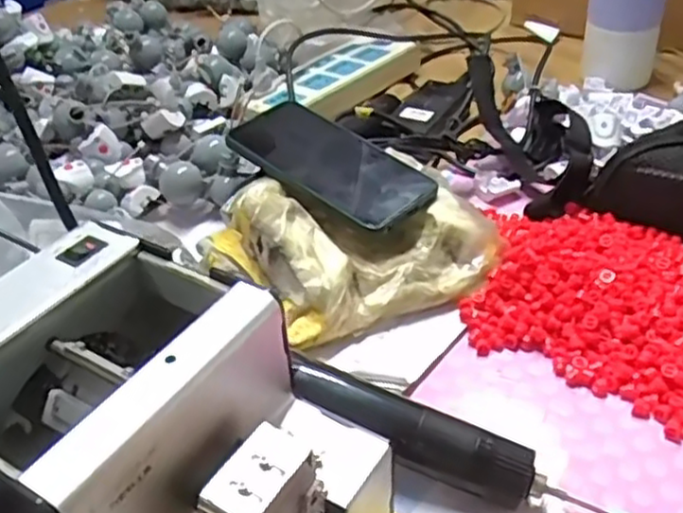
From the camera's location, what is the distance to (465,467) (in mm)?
384

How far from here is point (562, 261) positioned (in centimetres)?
51.9

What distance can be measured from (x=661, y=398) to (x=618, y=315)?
0.217 feet

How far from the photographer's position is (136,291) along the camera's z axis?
37.5cm

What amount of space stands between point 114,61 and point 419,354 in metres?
0.58

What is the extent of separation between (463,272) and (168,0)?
98.5cm

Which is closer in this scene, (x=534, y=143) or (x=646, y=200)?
(x=646, y=200)

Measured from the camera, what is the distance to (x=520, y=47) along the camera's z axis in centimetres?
95.9

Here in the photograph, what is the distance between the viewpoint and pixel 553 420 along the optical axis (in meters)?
0.44

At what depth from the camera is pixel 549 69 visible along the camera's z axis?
0.97 m

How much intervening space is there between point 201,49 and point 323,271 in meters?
0.64

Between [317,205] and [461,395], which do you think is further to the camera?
[317,205]

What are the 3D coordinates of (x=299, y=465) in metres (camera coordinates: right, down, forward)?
(-0.018, 0.087, 0.303)

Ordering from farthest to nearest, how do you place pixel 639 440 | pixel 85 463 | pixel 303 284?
pixel 303 284
pixel 639 440
pixel 85 463

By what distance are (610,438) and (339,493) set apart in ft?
0.60

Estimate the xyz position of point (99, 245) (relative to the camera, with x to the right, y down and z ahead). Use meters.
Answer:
(-0.120, -0.005, 0.361)

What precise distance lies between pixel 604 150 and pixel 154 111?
0.43 meters

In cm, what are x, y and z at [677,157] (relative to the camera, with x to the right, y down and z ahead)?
(26.4, -7.8, 57.2)

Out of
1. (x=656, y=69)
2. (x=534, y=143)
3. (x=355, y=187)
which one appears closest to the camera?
(x=355, y=187)

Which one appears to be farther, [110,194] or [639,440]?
[110,194]

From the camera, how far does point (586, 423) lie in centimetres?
43.7

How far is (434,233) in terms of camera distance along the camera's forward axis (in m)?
0.54

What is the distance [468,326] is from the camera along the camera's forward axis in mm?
507
